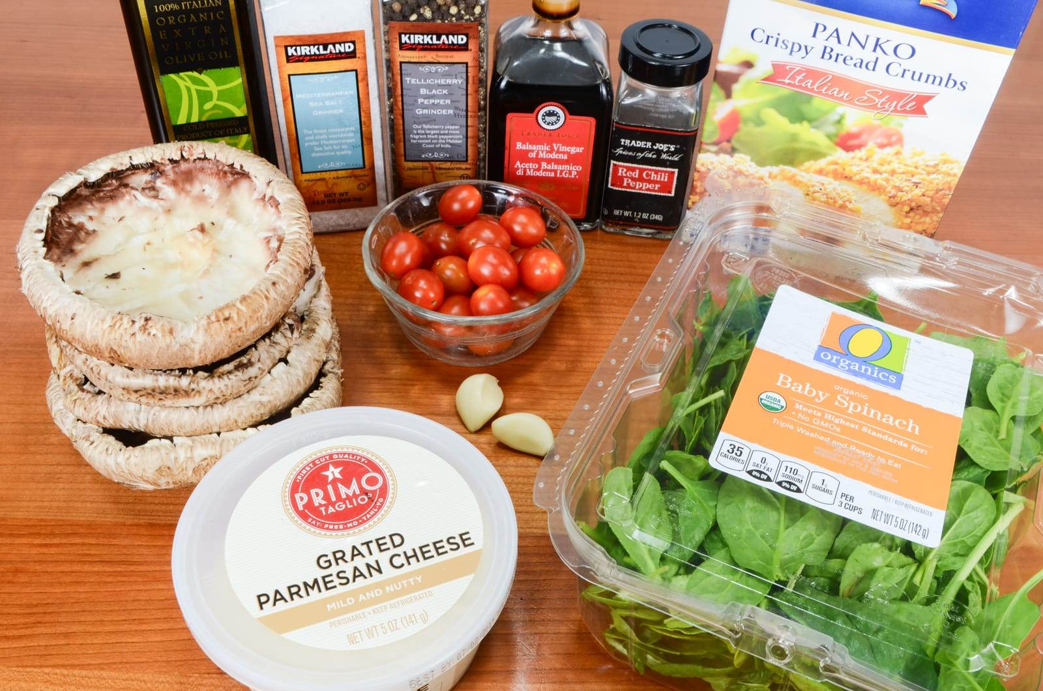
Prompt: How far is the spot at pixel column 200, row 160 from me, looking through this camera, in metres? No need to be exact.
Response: 0.57

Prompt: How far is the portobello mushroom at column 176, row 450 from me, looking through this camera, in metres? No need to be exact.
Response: 0.55

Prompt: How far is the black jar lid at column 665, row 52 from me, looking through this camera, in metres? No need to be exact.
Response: 0.61

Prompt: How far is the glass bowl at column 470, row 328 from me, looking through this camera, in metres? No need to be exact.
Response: 0.59

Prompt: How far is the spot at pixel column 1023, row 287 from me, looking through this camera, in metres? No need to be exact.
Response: 0.58

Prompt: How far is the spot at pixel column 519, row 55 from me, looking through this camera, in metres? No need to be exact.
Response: 0.63

